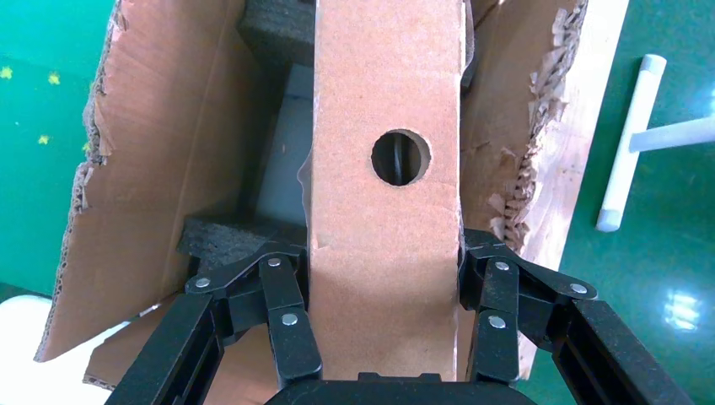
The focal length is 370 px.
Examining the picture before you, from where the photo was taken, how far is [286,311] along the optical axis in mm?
94

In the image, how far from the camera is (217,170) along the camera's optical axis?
17.61 inches

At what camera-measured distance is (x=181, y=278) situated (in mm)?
426

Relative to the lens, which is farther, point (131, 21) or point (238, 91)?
point (238, 91)

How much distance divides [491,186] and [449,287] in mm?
193

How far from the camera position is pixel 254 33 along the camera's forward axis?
41.3 cm

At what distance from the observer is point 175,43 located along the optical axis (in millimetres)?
308

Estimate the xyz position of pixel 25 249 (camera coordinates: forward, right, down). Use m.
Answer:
(0.495, -0.454, 0.058)

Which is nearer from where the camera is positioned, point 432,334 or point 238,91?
point 432,334

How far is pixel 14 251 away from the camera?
0.495m

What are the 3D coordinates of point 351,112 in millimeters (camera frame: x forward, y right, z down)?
(122, -3, -31)

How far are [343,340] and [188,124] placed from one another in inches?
12.35

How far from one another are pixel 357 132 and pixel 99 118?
22.1 cm

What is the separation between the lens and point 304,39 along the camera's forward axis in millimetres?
403

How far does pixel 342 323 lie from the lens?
0.125 metres

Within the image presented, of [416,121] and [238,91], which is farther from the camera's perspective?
[238,91]

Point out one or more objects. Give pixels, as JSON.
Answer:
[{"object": "box", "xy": [384, 126]}]

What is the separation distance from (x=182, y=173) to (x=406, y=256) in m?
0.322
